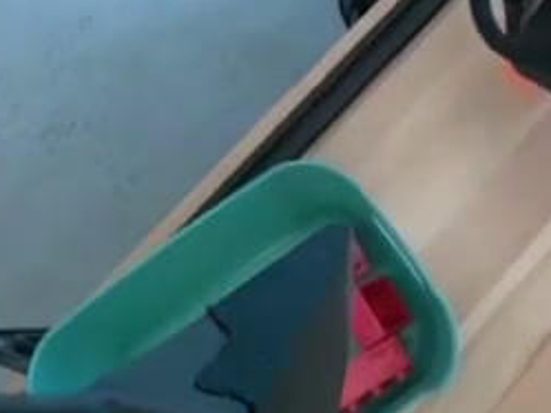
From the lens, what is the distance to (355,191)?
389mm

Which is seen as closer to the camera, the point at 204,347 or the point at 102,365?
the point at 204,347

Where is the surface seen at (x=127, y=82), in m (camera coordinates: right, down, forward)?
(-0.287, -0.248, 1.472)

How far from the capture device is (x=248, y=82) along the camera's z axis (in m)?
1.403

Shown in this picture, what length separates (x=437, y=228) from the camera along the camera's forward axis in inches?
17.66

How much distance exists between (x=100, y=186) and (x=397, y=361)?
1093 mm

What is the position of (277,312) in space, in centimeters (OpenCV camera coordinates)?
(0.1, 1.1, 7.8)

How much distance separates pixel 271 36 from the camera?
1.414 meters

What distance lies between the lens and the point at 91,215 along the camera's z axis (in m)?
1.425

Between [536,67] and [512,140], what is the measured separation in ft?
0.481

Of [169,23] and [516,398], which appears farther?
[169,23]

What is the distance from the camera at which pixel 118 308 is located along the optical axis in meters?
0.424

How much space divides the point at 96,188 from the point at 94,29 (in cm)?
34.0

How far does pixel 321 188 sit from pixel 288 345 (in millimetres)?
336

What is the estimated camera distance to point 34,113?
1.507 m

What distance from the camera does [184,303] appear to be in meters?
0.460

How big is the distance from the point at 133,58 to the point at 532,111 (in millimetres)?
1149

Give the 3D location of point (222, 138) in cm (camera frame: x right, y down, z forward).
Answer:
(-9.5, -13.2, 138.8)

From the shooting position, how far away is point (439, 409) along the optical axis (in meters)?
0.428

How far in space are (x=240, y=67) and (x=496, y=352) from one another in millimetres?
1072

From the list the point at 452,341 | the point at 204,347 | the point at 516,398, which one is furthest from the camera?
the point at 516,398

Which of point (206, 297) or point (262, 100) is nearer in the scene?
point (206, 297)

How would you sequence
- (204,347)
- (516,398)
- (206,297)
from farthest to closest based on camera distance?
(206,297), (516,398), (204,347)
